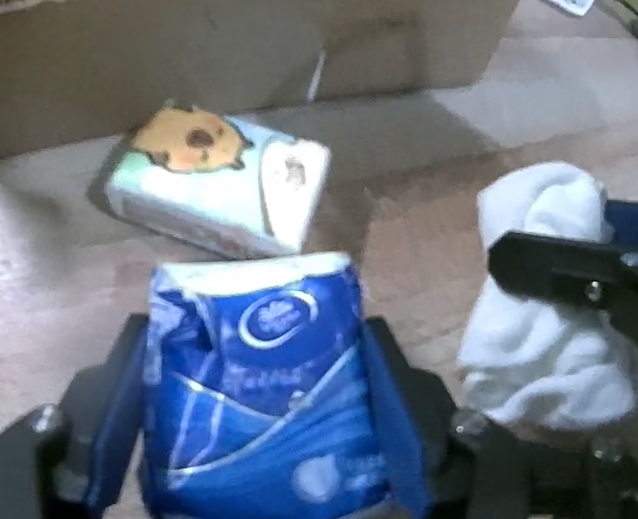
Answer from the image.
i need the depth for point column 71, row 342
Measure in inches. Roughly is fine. 5 inches.
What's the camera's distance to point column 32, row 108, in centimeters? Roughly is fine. Roughly 14 centimeters.
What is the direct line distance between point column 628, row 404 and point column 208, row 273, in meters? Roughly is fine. They're about 0.13 meters apart.
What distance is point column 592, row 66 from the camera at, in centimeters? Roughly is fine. 31 centimeters from the camera.
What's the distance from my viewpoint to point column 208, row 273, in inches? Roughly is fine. Estimated at 5 inches.
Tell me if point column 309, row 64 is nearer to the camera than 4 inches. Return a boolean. false
